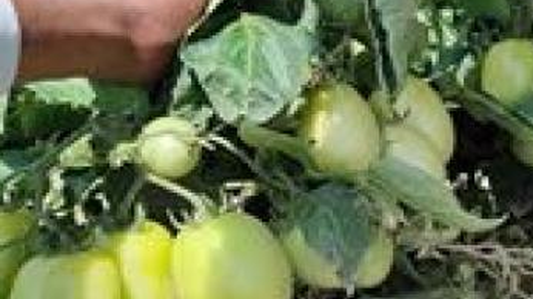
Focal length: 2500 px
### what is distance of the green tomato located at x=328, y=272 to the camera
I'd estimate 150.9cm.

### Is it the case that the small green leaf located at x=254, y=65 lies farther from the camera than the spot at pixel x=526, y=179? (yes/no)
no

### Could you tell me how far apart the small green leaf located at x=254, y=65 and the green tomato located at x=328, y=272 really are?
13.3cm

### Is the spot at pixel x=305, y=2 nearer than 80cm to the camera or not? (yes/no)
no

